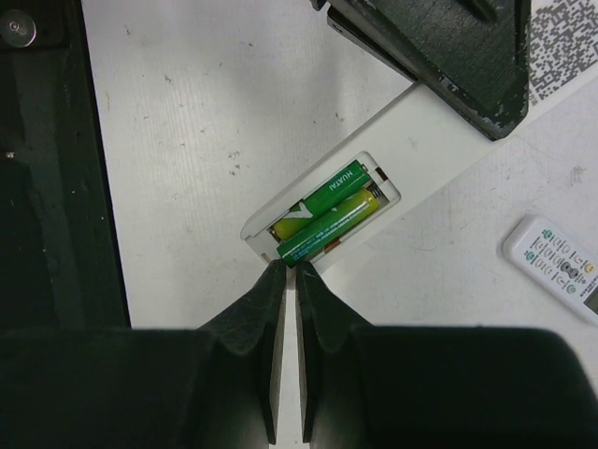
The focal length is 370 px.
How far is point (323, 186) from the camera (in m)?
0.141
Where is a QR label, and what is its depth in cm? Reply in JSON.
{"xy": [563, 47], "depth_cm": 11.6}
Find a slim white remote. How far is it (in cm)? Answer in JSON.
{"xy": [536, 247], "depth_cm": 33.3}
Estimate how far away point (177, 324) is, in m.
0.355
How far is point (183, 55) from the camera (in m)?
0.324
